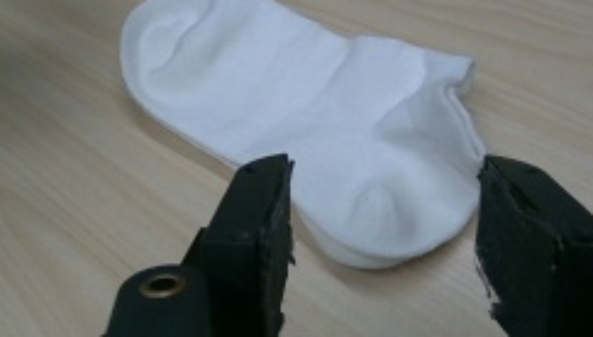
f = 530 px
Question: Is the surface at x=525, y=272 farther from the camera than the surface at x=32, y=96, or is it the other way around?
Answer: the surface at x=32, y=96

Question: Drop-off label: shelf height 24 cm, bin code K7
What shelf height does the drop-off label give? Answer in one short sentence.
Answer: The label gives a shelf height of 24 cm.

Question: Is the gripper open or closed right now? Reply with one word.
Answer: Open

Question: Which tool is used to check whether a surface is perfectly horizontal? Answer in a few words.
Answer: A spirit level

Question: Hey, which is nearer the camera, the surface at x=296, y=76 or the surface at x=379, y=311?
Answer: the surface at x=379, y=311

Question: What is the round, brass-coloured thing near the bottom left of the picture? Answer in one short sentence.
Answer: It is a metal ring around a hole in the black gripper part.

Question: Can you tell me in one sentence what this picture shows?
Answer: White ankle socks lie on a light wood-grain surface, with the two black jaws of a gripper reaching in from the bottom.

